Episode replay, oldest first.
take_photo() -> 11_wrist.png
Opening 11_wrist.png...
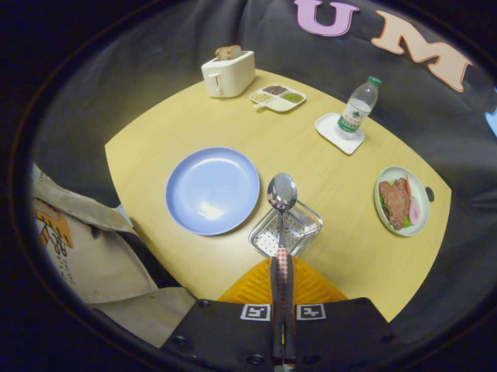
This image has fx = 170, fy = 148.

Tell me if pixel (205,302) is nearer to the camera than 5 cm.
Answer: no
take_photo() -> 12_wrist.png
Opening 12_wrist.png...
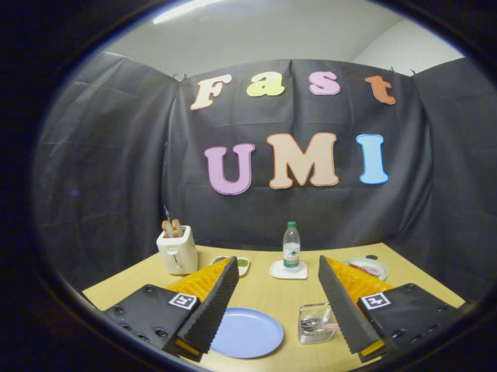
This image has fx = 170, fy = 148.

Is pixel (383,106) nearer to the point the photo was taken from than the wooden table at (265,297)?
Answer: no
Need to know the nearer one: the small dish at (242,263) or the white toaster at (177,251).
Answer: Closer: the white toaster
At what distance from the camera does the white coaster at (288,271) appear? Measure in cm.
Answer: It's about 53.7 cm away.
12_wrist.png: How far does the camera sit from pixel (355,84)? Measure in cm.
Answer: Close to 66.6 cm.
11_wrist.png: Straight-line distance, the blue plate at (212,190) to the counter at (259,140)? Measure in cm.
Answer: Approximately 19.1 cm.
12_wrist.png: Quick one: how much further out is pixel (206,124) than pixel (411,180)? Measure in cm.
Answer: Depth difference is 39.1 cm.
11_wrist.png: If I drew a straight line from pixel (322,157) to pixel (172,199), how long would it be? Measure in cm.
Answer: approx 37.9 cm
